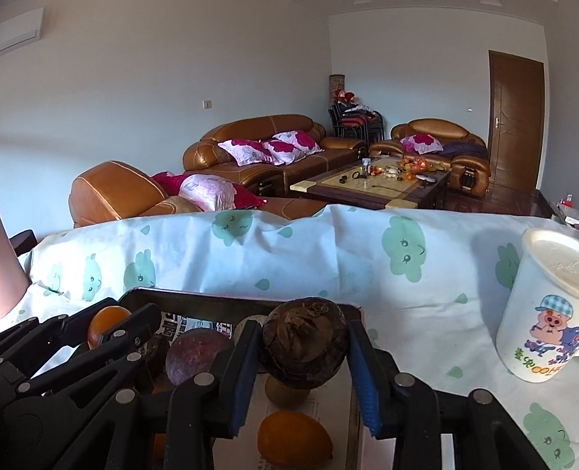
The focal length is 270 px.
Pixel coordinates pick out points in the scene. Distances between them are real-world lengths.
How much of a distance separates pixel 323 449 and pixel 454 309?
0.572ft

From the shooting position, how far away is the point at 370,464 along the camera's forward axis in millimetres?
106

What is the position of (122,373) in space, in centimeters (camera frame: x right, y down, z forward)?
(-6.8, 5.3, 8.2)

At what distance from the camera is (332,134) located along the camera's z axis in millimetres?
4097

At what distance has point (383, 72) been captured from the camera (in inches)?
139.99

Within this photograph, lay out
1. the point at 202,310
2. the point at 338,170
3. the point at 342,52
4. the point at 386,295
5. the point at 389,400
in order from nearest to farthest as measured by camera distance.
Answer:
the point at 389,400
the point at 202,310
the point at 386,295
the point at 338,170
the point at 342,52

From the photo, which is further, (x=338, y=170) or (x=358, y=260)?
(x=338, y=170)

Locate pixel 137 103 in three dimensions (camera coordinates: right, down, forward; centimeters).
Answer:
(-138.8, -123.1, 197.3)

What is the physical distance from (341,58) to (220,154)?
3.099m

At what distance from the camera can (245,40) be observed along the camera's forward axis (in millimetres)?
2643

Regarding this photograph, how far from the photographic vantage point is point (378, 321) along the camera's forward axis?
0.700ft

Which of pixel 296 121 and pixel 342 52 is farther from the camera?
pixel 342 52

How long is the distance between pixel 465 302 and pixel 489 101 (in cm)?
426.2

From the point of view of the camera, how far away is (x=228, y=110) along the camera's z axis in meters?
2.788

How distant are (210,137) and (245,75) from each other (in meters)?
1.011

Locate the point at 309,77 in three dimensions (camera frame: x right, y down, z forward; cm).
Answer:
(28.7, -246.6, 366.9)

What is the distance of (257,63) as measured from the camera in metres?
2.887

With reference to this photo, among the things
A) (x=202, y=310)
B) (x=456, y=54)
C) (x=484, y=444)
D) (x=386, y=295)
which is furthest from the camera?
(x=456, y=54)

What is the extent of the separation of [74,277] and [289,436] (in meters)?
0.354

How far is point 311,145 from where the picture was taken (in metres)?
3.034

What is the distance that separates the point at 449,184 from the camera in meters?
2.698

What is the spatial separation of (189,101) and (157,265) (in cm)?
269.0

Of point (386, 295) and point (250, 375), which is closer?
point (250, 375)
